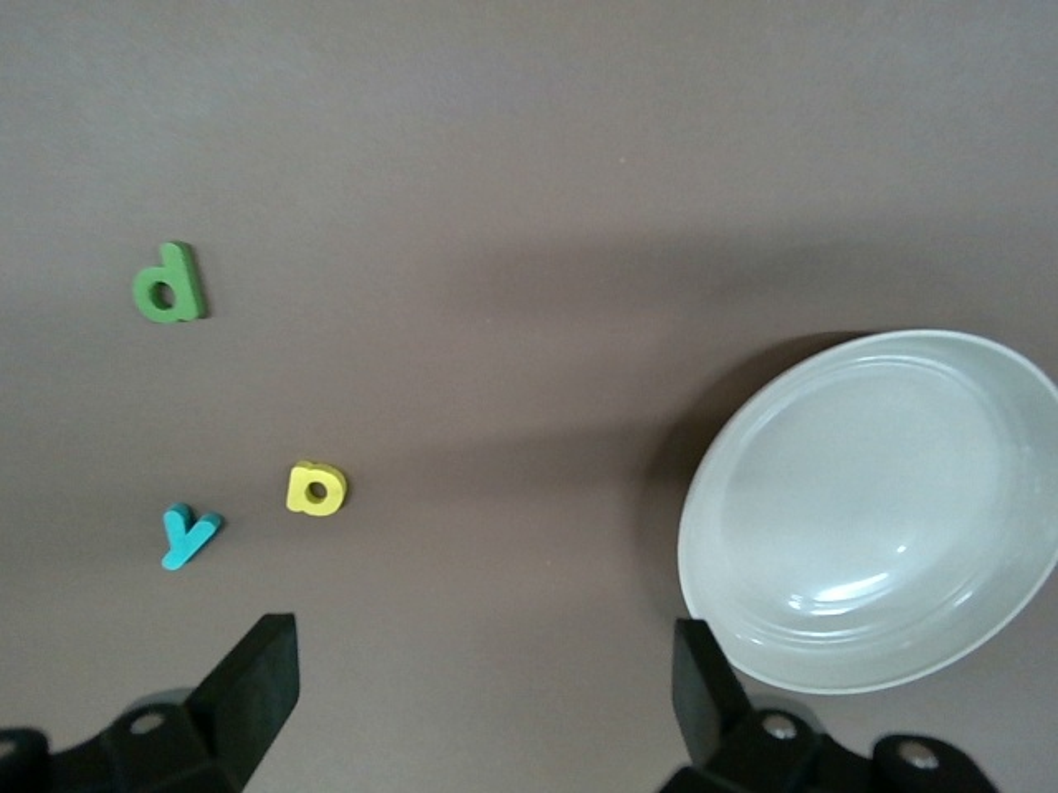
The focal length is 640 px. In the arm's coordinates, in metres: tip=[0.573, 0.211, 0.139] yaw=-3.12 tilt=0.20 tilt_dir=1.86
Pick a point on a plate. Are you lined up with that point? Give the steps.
Plate: at (868, 524)
Spot straight below the gripper: (490, 432)
Offset right in the picture ~ 0.193 m
Offset up in the picture ~ -0.056 m
Picture right, in the arm's axes = (cos(yaw), sin(yaw)) = (cos(-3.12), sin(-3.12)) = (-1.000, -0.022)
Picture up, in the arm's axes = (-sin(yaw), cos(yaw)) = (0.022, -1.000)
Move = offset right * picture right + offset up * picture up = 0.193 * (-1.000, -0.022) + (-0.056) * (0.022, -1.000) = (-0.194, 0.052) m
Goal = tip + move = (0.573, 0.211) + (-0.194, 0.052) = (0.379, 0.263) m
Length of the move = sqrt((-0.194)**2 + 0.052**2) = 0.201 m
Lined up (within 0.02 m)? 0.201 >= 0.02, so no
